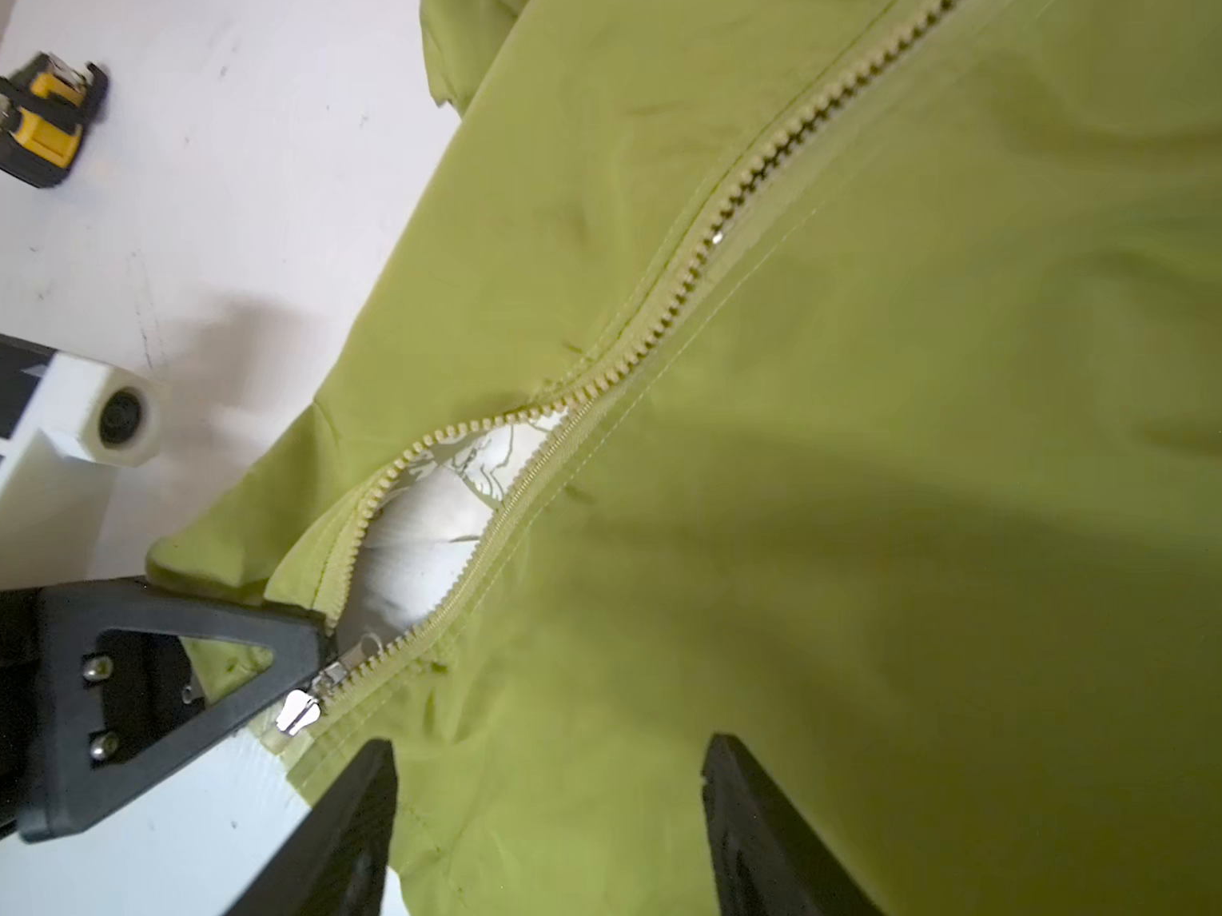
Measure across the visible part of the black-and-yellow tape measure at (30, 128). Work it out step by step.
Real size ≈ 7.5 cm
Edge pixels: (9, 175), (62, 62)
Size in the image = √((62 - 9)² + (175 - 62)²) = 125 px
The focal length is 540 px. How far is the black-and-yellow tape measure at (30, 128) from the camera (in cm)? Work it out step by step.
Distance = focal length · real size / size in the image = 540 · 7.5 / 125 = 32.4 cm
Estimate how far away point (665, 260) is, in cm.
14.6
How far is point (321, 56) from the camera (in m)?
0.28
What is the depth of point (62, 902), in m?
0.24
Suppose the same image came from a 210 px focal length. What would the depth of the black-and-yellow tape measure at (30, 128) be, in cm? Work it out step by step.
Distance = focal length · real size / size in the image = 210 · 7.5 / 125 = 12.6 cm
